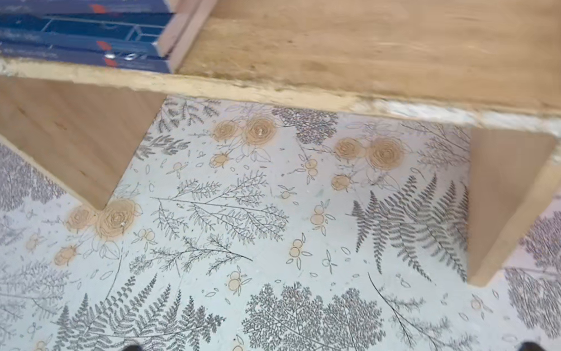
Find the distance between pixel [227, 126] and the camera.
About 46.4 centimetres

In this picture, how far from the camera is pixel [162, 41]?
About 18.0 centimetres

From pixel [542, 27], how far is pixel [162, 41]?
About 17.7 centimetres

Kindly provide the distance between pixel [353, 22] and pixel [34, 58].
About 17.1 centimetres

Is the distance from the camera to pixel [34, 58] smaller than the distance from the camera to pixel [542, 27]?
No

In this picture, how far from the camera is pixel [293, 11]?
About 19.6 centimetres

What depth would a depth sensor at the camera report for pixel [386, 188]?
About 37.7 centimetres

